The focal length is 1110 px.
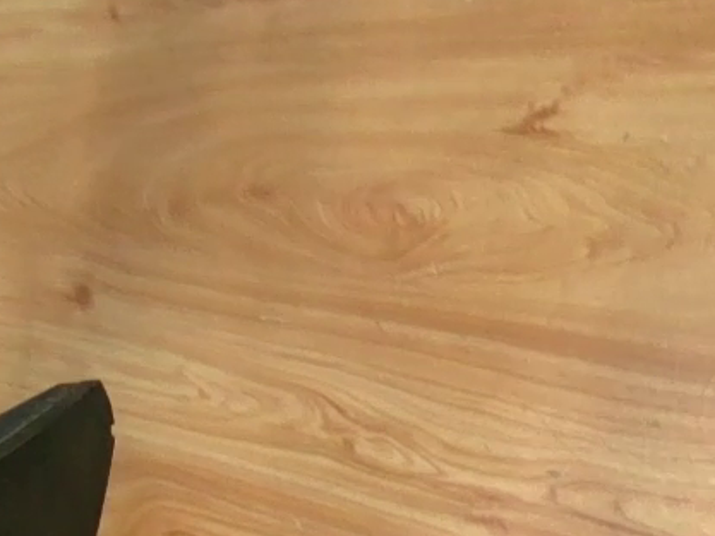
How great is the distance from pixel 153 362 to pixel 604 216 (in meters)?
0.236

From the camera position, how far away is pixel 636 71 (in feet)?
1.219

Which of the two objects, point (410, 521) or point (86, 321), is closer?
point (410, 521)

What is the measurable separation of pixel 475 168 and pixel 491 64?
39mm

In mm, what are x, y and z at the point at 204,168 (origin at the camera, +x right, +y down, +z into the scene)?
(-68, -45, 507)

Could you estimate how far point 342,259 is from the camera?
0.449 meters

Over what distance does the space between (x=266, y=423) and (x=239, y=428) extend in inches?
0.65

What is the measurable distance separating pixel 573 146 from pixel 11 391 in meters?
0.341

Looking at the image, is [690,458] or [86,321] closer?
[690,458]

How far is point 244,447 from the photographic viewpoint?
18.63 inches

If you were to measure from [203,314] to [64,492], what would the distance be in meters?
0.364

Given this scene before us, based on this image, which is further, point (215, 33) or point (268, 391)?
point (215, 33)

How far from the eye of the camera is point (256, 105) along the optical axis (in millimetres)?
490

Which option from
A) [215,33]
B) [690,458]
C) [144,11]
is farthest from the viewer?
[144,11]

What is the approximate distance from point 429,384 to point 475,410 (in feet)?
0.076

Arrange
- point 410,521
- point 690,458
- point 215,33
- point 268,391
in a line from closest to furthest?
point 690,458 → point 410,521 → point 268,391 → point 215,33

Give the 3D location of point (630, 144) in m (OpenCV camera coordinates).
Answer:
(0.093, -0.042, 0.371)

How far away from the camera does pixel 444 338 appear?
1.351 ft

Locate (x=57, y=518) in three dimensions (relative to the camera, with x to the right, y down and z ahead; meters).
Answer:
(-0.035, 0.030, 0.132)

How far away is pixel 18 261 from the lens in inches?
23.41

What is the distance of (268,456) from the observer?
464 millimetres

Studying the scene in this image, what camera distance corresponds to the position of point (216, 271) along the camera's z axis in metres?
0.495

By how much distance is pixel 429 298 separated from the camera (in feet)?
1.373
